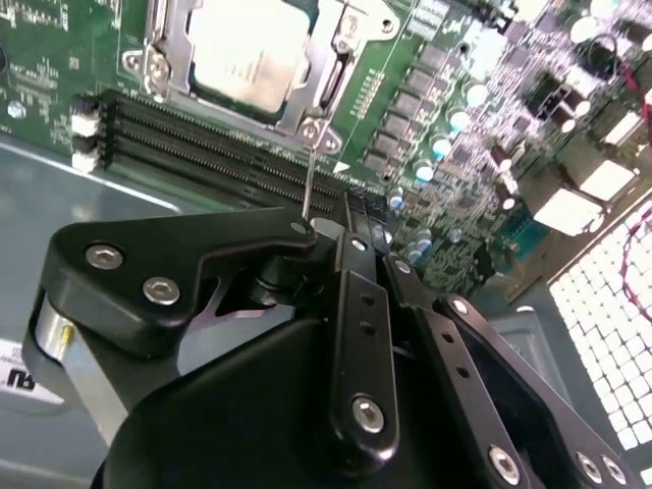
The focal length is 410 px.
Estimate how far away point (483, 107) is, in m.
0.174
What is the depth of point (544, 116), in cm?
16.4
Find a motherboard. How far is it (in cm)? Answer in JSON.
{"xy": [426, 104], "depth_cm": 17.4}
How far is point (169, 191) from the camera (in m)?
0.215
